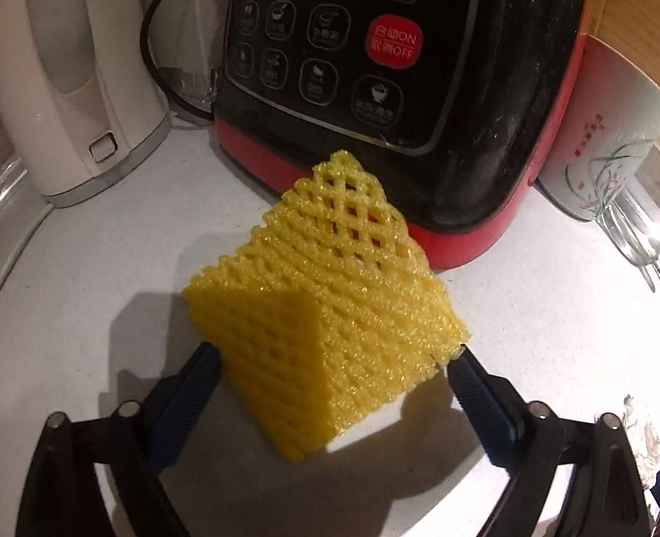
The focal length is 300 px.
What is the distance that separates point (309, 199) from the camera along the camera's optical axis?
0.11 metres

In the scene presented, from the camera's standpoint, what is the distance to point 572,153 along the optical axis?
0.15 m

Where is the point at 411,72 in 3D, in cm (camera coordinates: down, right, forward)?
(-6.2, 2.6, 7.7)

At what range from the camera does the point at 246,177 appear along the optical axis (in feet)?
0.58

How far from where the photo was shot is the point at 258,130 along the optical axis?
0.433ft

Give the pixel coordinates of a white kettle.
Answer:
[64,78]

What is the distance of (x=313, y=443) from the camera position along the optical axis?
0.297 ft

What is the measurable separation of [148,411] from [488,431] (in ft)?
0.33

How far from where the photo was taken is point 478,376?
0.08 metres

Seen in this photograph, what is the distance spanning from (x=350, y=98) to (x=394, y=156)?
2.7 cm

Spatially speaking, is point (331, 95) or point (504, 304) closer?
point (331, 95)

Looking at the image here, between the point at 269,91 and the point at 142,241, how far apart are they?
109 millimetres

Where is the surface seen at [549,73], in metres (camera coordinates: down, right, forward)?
(-0.064, 0.071, 0.060)

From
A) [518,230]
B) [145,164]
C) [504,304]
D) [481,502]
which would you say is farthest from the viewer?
[145,164]

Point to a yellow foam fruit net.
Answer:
[333,313]

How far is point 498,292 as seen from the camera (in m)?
0.14

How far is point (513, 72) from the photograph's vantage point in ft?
0.21

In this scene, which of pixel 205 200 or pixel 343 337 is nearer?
pixel 343 337

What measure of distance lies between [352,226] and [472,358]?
63 millimetres
